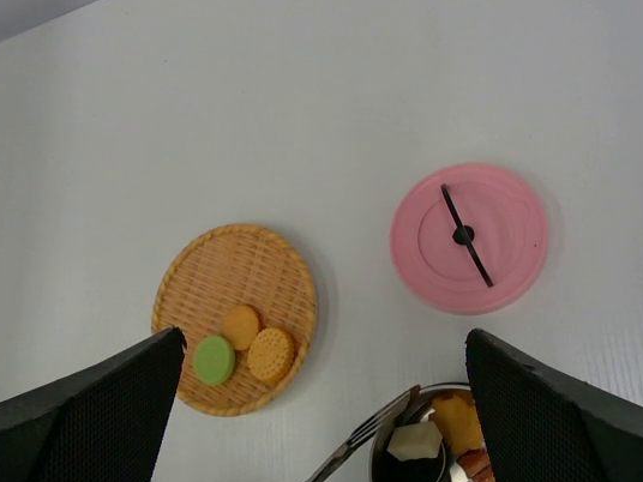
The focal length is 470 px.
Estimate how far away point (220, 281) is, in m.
0.460
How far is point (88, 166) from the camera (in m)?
0.588
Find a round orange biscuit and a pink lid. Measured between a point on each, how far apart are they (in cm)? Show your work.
Round orange biscuit: at (272, 350), depth ≈ 40.3 cm
Pink lid: at (496, 203), depth ≈ 37.4 cm
Offset across the image ≈ 21.9 cm
Depth offset = 40.3 - 37.4 = 2.9 cm
Total distance = √(offset across the image² + depth offset²) = √(21.9² + 2.9²) = 22.1 cm
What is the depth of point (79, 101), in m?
0.624
